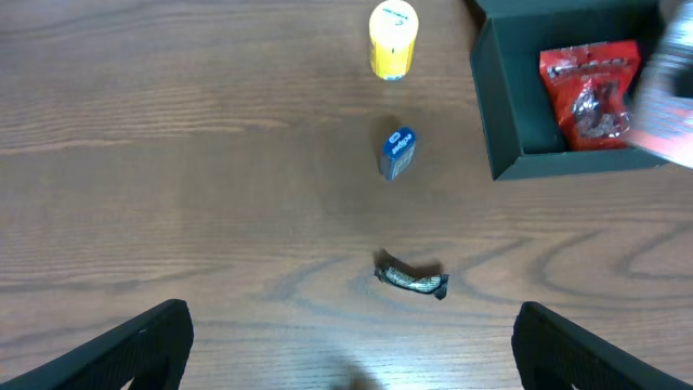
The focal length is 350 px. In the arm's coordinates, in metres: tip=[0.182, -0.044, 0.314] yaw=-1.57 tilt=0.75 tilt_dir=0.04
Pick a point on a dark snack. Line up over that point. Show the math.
Dark snack: pixel (415, 280)
Going straight down, the gripper lands at: (358, 306)
Gap right in the picture: about 0.062 m
Gap up in the picture: about 0.028 m
Picture right, in the arm's axes = (cos(yaw), sin(yaw)) = (cos(-1.57), sin(-1.57)) = (0.001, -1.000)
Picture up, in the arm's axes = (-sin(yaw), cos(yaw)) = (1.000, 0.001)
Move = gap right * picture right + gap up * picture up = 0.062 * (0.001, -1.000) + 0.028 * (1.000, 0.001) = (0.028, -0.062) m
New position = tip + move = (0.182, -0.044) + (0.028, -0.062) = (0.210, -0.106) m
Distance to move = sqrt(0.028^2 + (-0.062)^2) = 0.068 m
Lined up before the move (within 0.02 m)? 0.068 >= 0.02, so no
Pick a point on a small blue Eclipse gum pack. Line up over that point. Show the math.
Small blue Eclipse gum pack: pixel (397, 147)
Going straight down, the gripper lands at: (358, 306)
Gap right in the picture: about 0.043 m
Gap up in the picture: about 0.162 m
Picture right, in the arm's axes = (cos(yaw), sin(yaw)) = (cos(-1.57), sin(-1.57)) = (0.001, -1.000)
Picture up, in the arm's axes = (-sin(yaw), cos(yaw)) = (1.000, 0.001)
Move = gap right * picture right + gap up * picture up = 0.043 * (0.001, -1.000) + 0.162 * (1.000, 0.001) = (0.162, -0.043) m
New position = tip + move = (0.182, -0.044) + (0.162, -0.043) = (0.344, -0.087) m
Distance to move = sqrt(0.162^2 + (-0.043)^2) = 0.168 m
Lined up before the move (within 0.02 m)? 0.168 >= 0.02, so no
